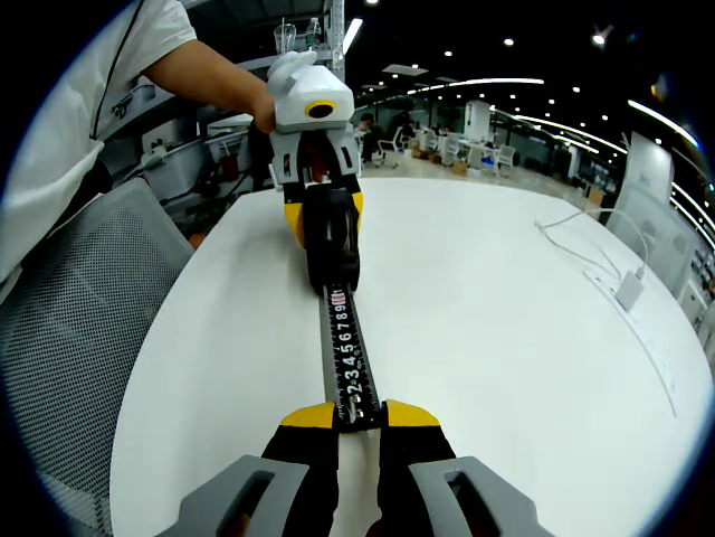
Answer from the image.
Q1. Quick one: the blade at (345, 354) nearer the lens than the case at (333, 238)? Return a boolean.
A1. true

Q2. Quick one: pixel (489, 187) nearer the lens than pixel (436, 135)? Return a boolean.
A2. true

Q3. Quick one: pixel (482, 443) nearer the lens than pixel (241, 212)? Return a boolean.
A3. true

